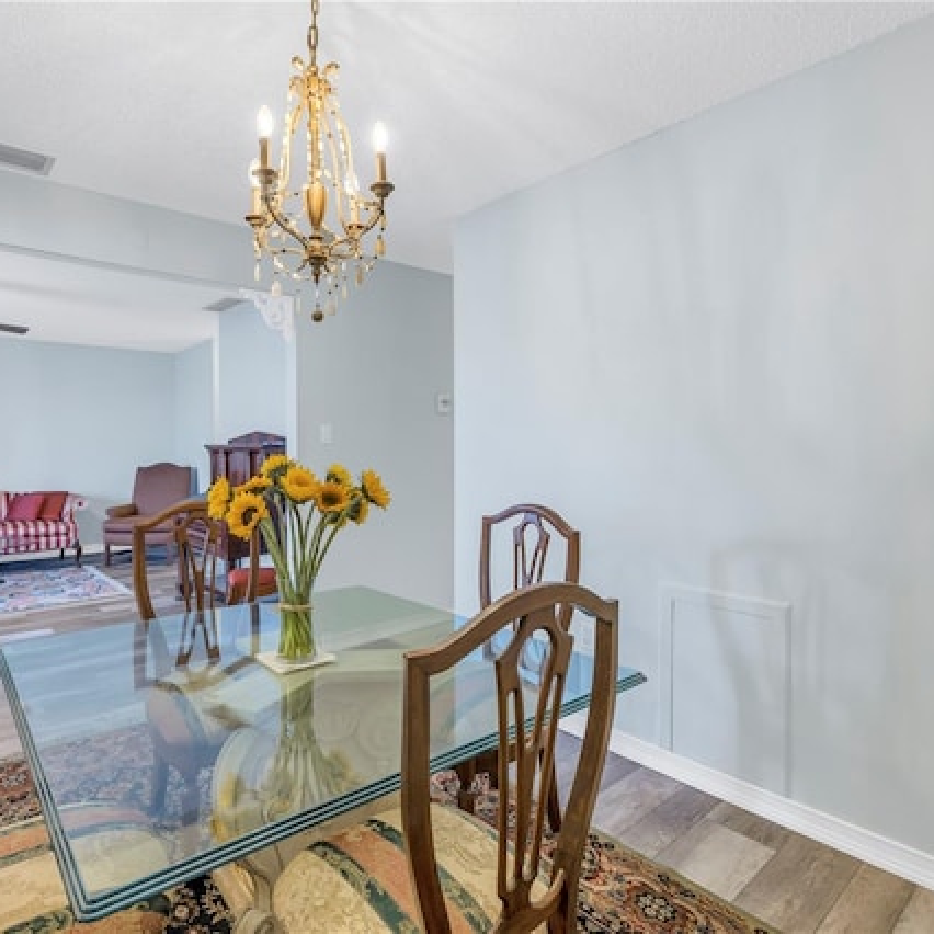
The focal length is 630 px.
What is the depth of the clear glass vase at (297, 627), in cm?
155.0
